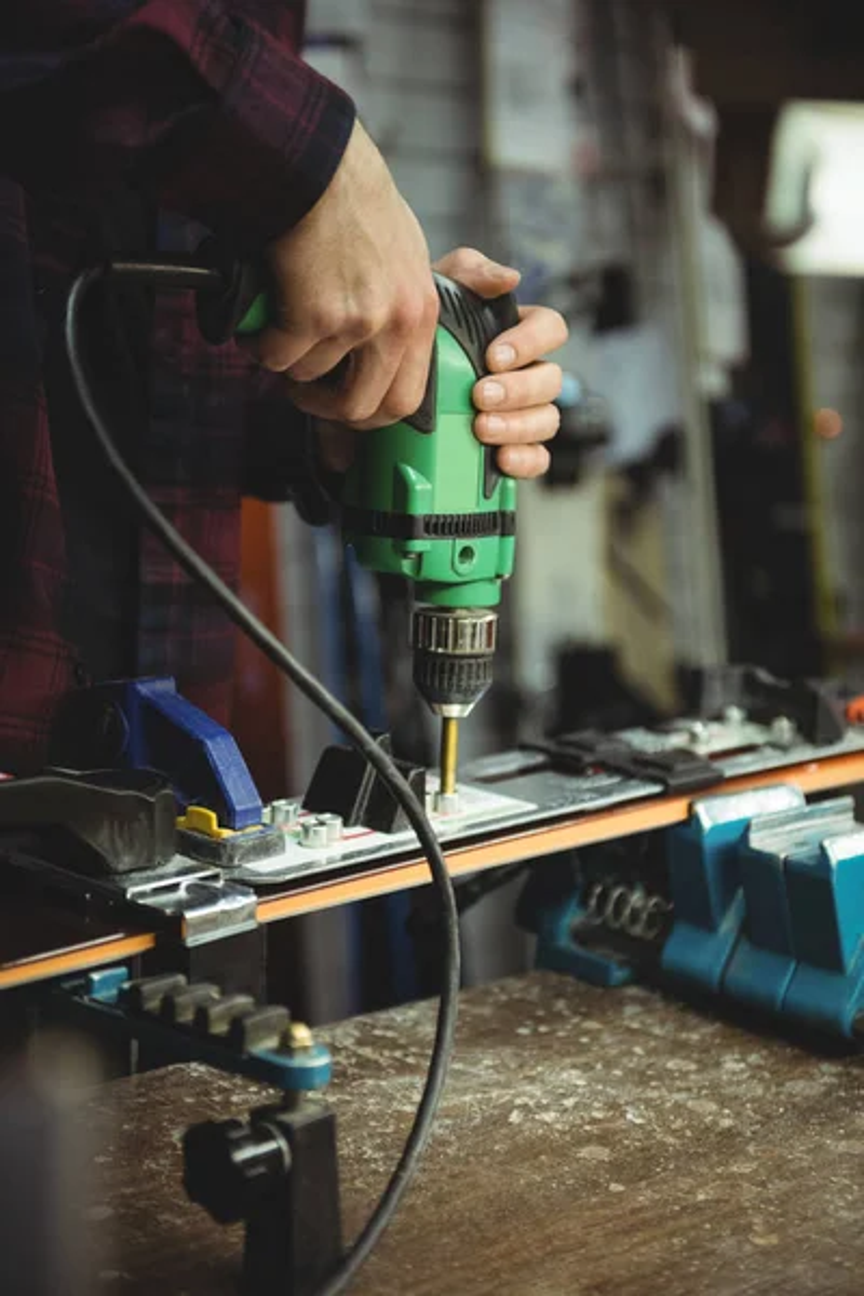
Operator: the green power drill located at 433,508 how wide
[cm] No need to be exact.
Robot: 9 cm.
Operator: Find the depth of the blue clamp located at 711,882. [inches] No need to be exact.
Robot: 48 in.
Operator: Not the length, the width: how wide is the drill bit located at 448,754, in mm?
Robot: 8 mm.
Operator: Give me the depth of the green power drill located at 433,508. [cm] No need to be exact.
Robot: 115 cm.
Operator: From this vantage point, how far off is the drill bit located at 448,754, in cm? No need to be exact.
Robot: 120 cm.
